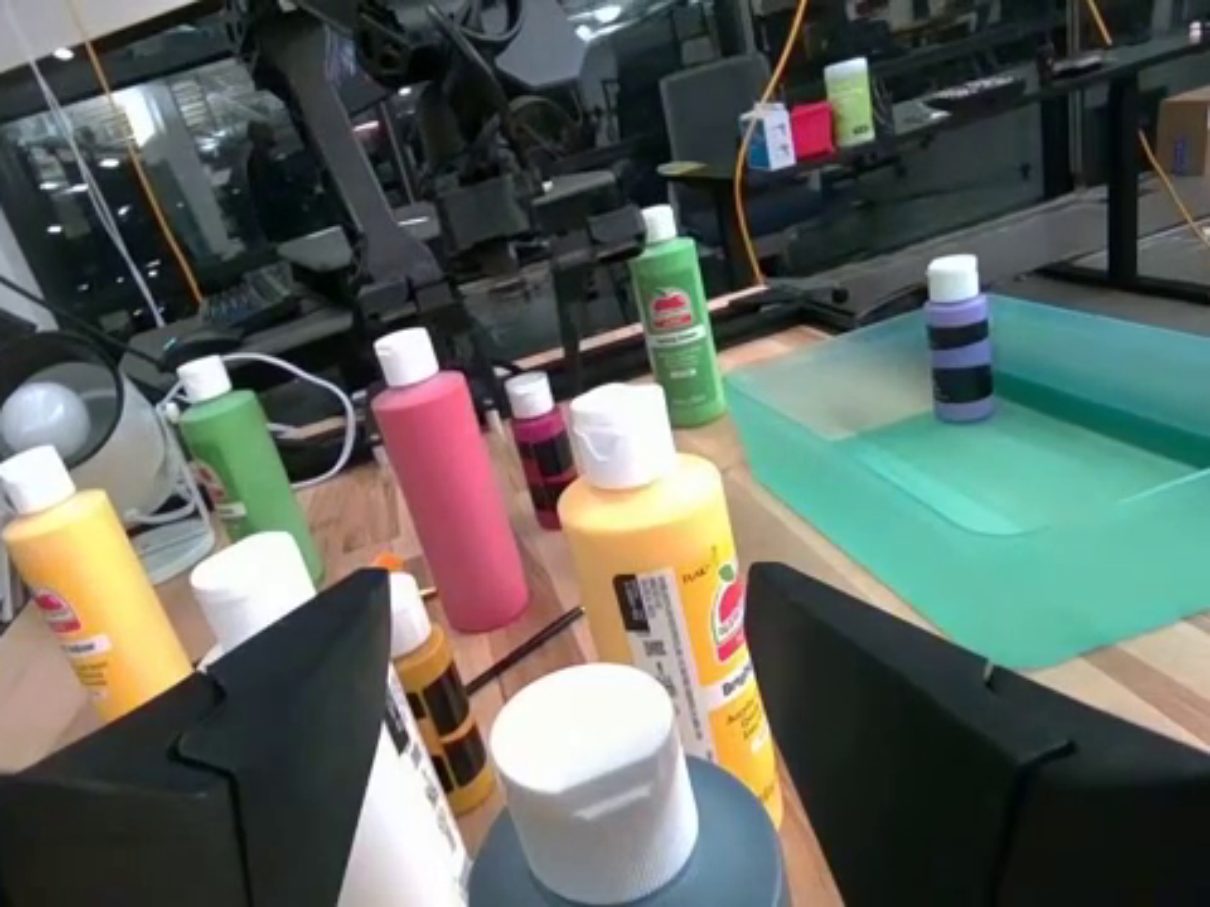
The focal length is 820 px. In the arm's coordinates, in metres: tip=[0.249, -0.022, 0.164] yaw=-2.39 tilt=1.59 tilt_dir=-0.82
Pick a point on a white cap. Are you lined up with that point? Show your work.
White cap: at (586, 752)
Going straight down, the gripper lands at: (640, 780)
Offset right in the image ~ -0.007 m
Offset up in the image ~ 0.004 m
Image right, in the arm's axes = (cos(yaw), sin(yaw)) = (cos(-2.39), sin(-2.39)) = (-0.731, -0.683)
Image up, in the arm's axes = (-sin(yaw), cos(yaw)) = (0.683, -0.731)
Move = offset right * image right + offset up * image up = -0.007 * (-0.731, -0.683) + 0.004 * (0.683, -0.731) = (0.008, 0.002) m
New position = tip + move = (0.249, -0.022) + (0.008, 0.002) = (0.257, -0.020) m
Length of the move = sqrt(0.008**2 + 0.002**2) = 0.008 m
Lined up (within 0.02 m)? 0.008 < 0.02, so yes
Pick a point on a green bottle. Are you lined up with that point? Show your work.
Green bottle: at (228, 442)
Going straight down, the gripper lands at: (640, 780)
Offset right in the image ~ -0.207 m
Offset up in the image ~ 0.378 m
Image right, in the arm's axes = (cos(yaw), sin(yaw)) = (cos(-2.39), sin(-2.39)) = (-0.731, -0.683)
Image up, in the arm's axes = (-sin(yaw), cos(yaw)) = (0.683, -0.731)
Move = offset right * image right + offset up * image up = -0.207 * (-0.731, -0.683) + 0.378 * (0.683, -0.731) = (0.409, -0.135) m
New position = tip + move = (0.249, -0.022) + (0.409, -0.135) = (0.658, -0.157) m
Length of the move = sqrt(0.409**2 + (-0.135)**2) = 0.431 m
Lined up (within 0.02 m)? 0.431 >= 0.02, so no
